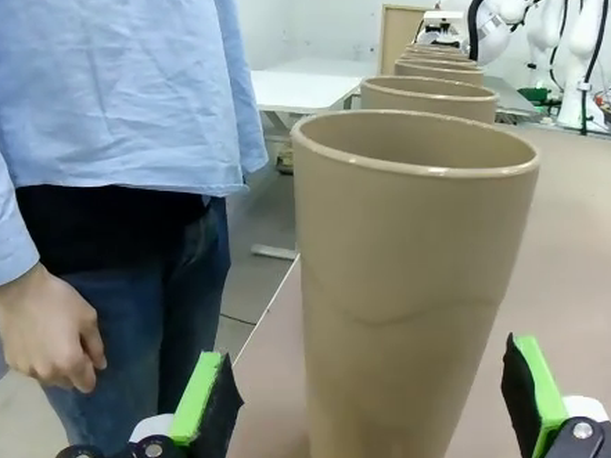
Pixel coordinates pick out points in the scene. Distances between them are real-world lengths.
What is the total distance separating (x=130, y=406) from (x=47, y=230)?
0.23 m

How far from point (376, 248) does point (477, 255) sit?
31 millimetres

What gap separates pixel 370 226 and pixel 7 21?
358mm

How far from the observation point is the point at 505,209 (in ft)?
0.46

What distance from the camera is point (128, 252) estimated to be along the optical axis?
464 millimetres

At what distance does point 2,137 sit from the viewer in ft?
1.20

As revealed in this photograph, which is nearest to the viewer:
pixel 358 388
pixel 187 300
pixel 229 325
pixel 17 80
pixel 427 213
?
pixel 427 213

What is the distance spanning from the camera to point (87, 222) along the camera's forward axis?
1.395 feet

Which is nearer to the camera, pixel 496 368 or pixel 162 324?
pixel 496 368

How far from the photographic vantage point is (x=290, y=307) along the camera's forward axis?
13.88 inches

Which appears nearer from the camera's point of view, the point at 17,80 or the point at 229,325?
the point at 17,80

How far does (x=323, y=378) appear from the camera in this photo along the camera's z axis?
18.1 centimetres

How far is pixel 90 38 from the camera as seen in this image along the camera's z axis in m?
0.36

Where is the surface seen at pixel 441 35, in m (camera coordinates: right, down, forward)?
(0.270, -0.385, 0.926)

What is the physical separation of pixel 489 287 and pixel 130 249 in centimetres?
38.7

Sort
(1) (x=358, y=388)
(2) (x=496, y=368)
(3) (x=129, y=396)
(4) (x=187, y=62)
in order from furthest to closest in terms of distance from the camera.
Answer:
(3) (x=129, y=396)
(4) (x=187, y=62)
(2) (x=496, y=368)
(1) (x=358, y=388)

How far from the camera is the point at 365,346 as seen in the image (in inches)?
6.33

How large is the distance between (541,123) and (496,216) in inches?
80.33

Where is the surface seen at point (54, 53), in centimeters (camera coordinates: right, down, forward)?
(-20.2, -13.9, 35.1)

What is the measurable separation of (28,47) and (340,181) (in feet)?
1.10

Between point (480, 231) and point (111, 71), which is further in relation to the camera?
point (111, 71)

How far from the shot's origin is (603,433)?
0.261 feet

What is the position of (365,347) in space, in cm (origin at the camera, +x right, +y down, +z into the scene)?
(1.9, 3.9, 16.1)
